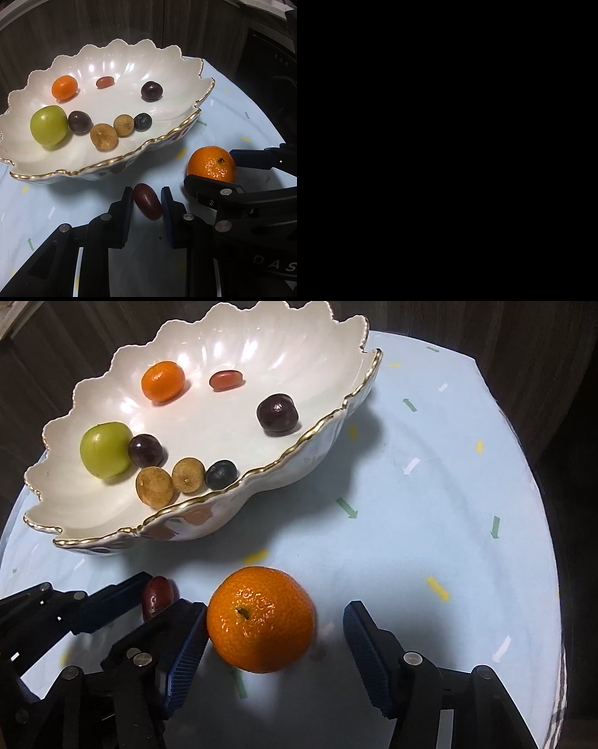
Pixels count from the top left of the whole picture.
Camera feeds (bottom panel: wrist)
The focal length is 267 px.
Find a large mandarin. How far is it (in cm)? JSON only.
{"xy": [260, 619], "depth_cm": 9.6}
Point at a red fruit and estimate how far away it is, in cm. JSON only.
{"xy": [158, 595], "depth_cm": 13.3}
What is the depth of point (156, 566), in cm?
15.6
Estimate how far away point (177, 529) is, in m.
0.100
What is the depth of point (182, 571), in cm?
15.0
